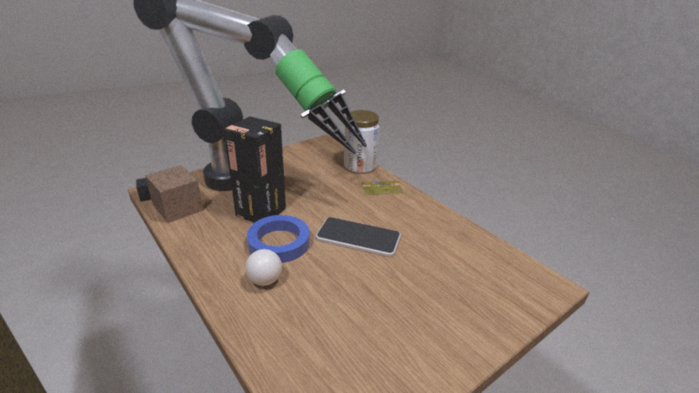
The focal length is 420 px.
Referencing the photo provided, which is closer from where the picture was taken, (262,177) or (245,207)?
(262,177)

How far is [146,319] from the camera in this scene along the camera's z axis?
58.20 inches

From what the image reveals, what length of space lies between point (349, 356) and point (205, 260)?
12.12 inches

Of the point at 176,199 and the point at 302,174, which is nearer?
the point at 176,199

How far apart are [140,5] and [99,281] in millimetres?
1242

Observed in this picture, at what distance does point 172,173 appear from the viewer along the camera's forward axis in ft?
2.730

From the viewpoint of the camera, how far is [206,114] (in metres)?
0.828

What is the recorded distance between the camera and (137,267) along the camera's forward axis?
5.565 ft

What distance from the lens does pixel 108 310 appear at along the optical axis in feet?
4.940

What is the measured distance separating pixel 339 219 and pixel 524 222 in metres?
1.495

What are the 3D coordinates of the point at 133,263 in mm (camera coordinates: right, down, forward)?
(-871, 272, 1715)

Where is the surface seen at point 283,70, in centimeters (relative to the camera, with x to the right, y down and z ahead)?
(-12.4, -23.6, 79.7)

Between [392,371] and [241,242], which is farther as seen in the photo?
[241,242]

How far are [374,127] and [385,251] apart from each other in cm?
32.1

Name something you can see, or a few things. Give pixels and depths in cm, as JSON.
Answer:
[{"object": "ball", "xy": [263, 267], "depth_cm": 64.6}, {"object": "card", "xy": [381, 187], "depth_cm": 94.6}, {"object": "box", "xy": [175, 192], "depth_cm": 79.4}]

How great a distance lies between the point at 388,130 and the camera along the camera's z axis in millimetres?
2932

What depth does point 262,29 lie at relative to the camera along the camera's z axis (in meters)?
0.794

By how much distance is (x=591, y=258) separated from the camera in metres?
1.831
